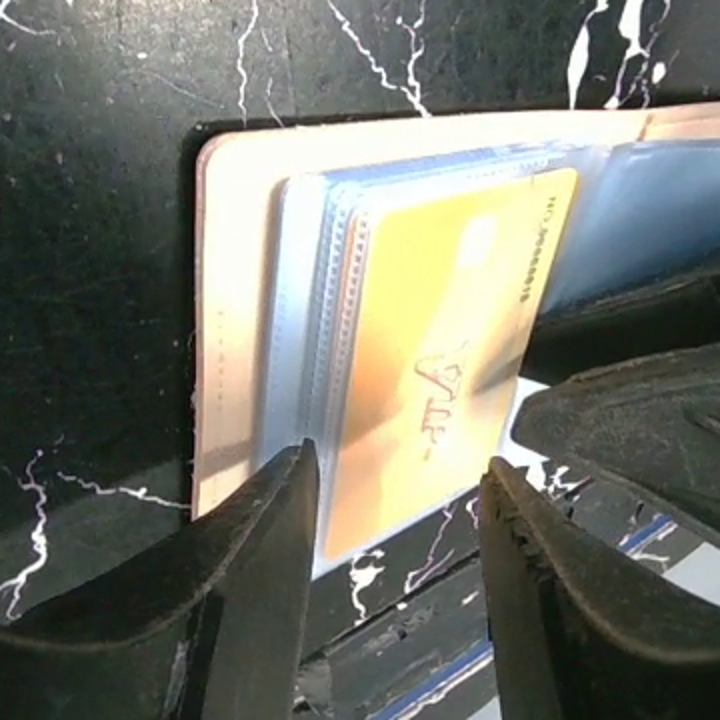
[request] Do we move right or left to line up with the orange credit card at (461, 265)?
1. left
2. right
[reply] 2.
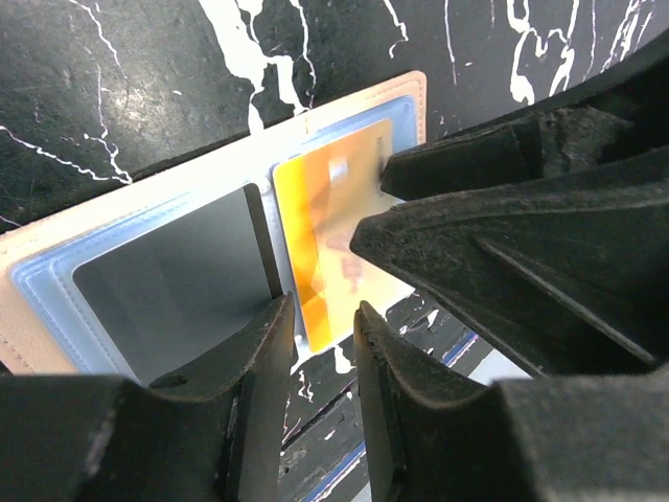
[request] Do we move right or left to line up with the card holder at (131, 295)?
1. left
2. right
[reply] 1.
